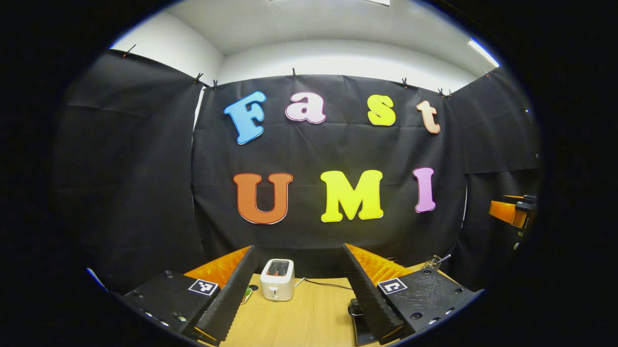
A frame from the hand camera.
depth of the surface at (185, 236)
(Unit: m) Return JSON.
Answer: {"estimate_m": 0.60}
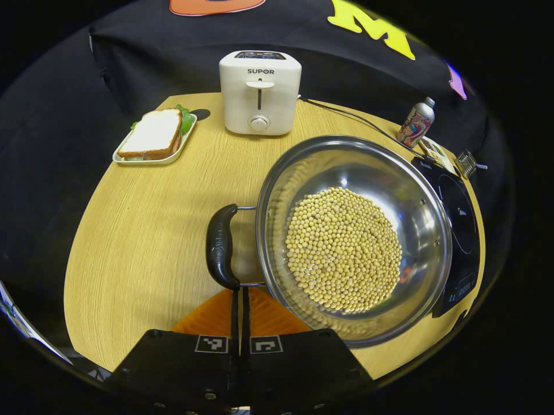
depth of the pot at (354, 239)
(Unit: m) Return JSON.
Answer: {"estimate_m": 0.22}
